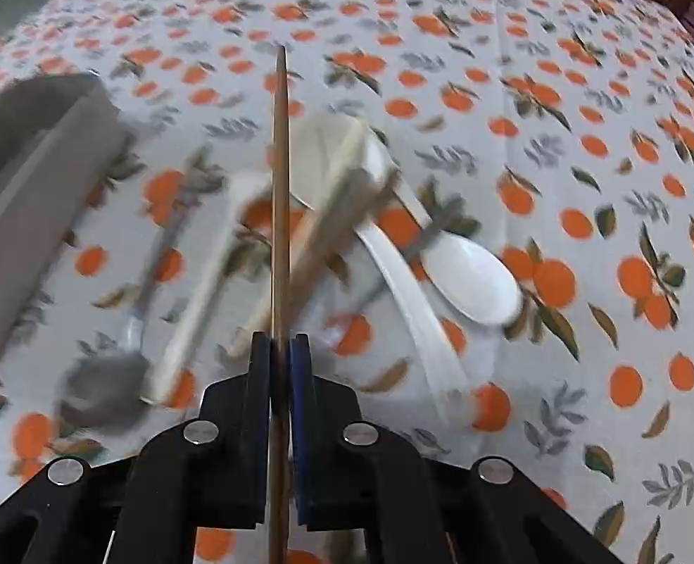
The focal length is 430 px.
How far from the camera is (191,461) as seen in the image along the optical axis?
0.072 m

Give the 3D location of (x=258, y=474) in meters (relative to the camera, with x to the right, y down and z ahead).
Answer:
(-0.015, 0.036, 0.074)

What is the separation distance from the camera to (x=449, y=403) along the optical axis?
0.175 m

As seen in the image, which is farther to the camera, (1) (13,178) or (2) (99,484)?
(1) (13,178)

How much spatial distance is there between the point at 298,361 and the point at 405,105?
0.726ft

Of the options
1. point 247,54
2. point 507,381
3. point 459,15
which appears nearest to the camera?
point 507,381

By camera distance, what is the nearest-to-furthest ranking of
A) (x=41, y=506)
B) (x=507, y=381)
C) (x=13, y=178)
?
1. (x=41, y=506)
2. (x=507, y=381)
3. (x=13, y=178)

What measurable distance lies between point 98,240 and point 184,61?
195 mm

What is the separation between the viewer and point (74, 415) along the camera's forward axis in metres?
0.169

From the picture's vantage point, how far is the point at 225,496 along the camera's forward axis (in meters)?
0.069

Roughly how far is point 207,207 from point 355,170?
0.085m

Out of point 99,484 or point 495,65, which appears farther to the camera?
point 495,65

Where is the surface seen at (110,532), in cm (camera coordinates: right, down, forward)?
(-4.3, 5.1, 6.5)

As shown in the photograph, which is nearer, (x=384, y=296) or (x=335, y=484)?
(x=335, y=484)

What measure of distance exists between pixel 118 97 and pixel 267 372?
0.312m

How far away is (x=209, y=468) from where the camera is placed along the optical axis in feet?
0.243

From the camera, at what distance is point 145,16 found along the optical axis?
38.9 centimetres

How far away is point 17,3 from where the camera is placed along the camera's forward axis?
55.6 cm

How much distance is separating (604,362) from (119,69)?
17.01 inches

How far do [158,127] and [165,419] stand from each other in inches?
8.12

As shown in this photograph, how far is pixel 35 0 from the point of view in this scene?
1.745 feet

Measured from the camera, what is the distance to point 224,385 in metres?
0.098

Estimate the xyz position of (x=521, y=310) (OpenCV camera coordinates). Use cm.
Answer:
(8.3, 1.5, 19.5)
